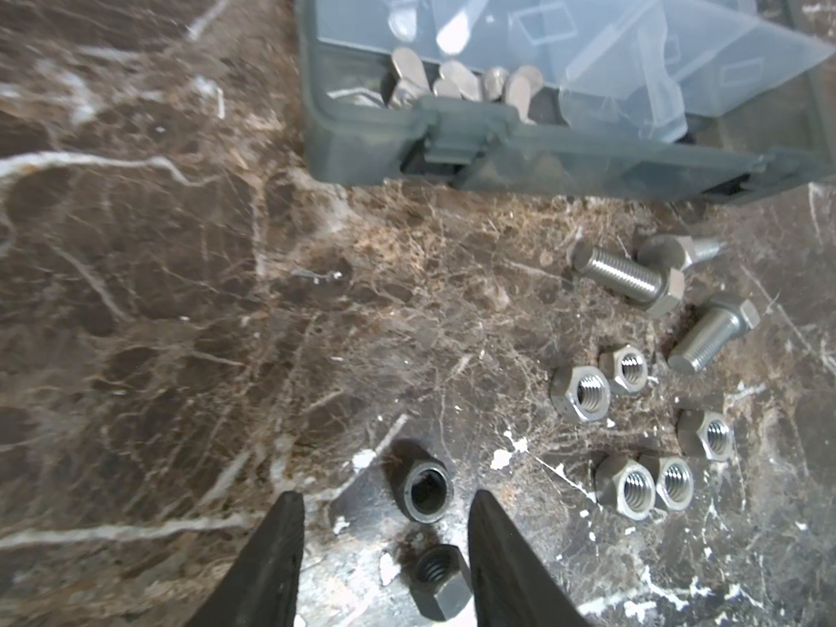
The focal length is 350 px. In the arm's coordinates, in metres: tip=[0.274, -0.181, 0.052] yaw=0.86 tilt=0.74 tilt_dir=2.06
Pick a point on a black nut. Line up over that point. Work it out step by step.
Black nut: pixel (421, 482)
Where the gripper would land: (349, 476)
Offset right in the picture: about 0.029 m
Offset up in the picture: about -0.003 m
Picture right, in the arm's axes = (cos(yaw), sin(yaw)) = (cos(0.86), sin(0.86)) = (0.652, 0.758)
Picture up, in the arm's axes = (-sin(yaw), cos(yaw)) = (-0.758, 0.652)
Move = offset right * picture right + offset up * picture up = 0.029 * (0.652, 0.758) + (-0.003) * (-0.758, 0.652) = (0.021, 0.020) m
New position = tip + move = (0.274, -0.181) + (0.021, 0.020) = (0.295, -0.161) m
Distance to move = sqrt(0.021^2 + 0.020^2) = 0.029 m
Lined up before moving (within 0.02 m)? 0.029 >= 0.02, so no
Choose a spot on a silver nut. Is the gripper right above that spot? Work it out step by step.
Silver nut: pixel (571, 382)
Where the gripper would land: (349, 476)
Offset right in the picture: about 0.100 m
Offset up in the picture: about 0.034 m
Picture right, in the arm's axes = (cos(yaw), sin(yaw)) = (cos(0.86), sin(0.86)) = (0.652, 0.758)
Picture up, in the arm's axes = (-sin(yaw), cos(yaw)) = (-0.758, 0.652)
Move = offset right * picture right + offset up * picture up = 0.100 * (0.652, 0.758) + 0.034 * (-0.758, 0.652) = (0.039, 0.098) m
New position = tip + move = (0.274, -0.181) + (0.039, 0.098) = (0.313, -0.083) m
Distance to move = sqrt(0.039^2 + 0.098^2) = 0.105 m
Lined up (within 0.02 m)? 0.105 >= 0.02, so no
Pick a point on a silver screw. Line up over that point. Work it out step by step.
Silver screw: pixel (731, 316)
Where the gripper would land: (349, 476)
Offset right in the picture: about 0.209 m
Offset up in the picture: about 0.067 m
Picture right, in the arm's axes = (cos(yaw), sin(yaw)) = (cos(0.86), sin(0.86)) = (0.652, 0.758)
Picture up, in the arm's axes = (-sin(yaw), cos(yaw)) = (-0.758, 0.652)
Move = offset right * picture right + offset up * picture up = 0.209 * (0.652, 0.758) + 0.067 * (-0.758, 0.652) = (0.085, 0.202) m
New position = tip + move = (0.274, -0.181) + (0.085, 0.202) = (0.359, 0.021) m
Distance to move = sqrt(0.085^2 + 0.202^2) = 0.219 m
Lined up before moving (within 0.02 m)? 0.219 >= 0.02, so no
